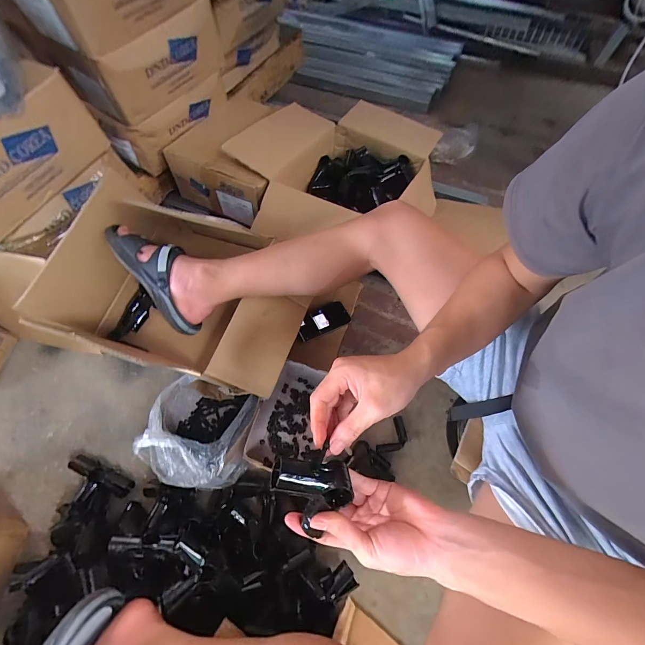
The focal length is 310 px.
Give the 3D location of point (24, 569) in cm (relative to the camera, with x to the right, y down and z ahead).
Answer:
(-50.1, 41.5, 53.2)

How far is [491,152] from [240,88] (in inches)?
34.31

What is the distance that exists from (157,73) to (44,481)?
925 millimetres

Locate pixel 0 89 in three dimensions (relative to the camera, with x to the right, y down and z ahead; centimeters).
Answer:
(-50.6, -36.7, 49.3)

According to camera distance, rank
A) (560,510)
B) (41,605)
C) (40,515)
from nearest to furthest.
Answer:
(560,510) < (41,605) < (40,515)

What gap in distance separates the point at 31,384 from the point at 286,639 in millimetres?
779

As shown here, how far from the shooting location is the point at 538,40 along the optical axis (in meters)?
1.248

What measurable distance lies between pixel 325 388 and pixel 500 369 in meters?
0.318

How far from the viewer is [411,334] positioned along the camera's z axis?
31.49 inches

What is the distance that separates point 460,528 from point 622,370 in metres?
0.200

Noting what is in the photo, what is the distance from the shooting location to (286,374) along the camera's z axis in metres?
0.736

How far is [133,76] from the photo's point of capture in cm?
70.5

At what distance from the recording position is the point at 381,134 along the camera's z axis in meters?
1.096

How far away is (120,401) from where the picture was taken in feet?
2.403

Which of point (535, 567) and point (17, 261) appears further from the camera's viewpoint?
point (17, 261)

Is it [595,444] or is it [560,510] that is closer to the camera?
[595,444]

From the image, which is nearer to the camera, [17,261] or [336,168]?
[17,261]

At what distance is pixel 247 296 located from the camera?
0.603m

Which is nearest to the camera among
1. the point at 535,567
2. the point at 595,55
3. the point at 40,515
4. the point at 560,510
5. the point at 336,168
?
the point at 535,567

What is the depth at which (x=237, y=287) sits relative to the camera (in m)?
0.583

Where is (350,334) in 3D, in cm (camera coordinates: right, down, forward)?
(6.9, 3.0, 79.7)

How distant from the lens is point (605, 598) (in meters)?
0.263

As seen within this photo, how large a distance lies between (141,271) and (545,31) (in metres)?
1.738
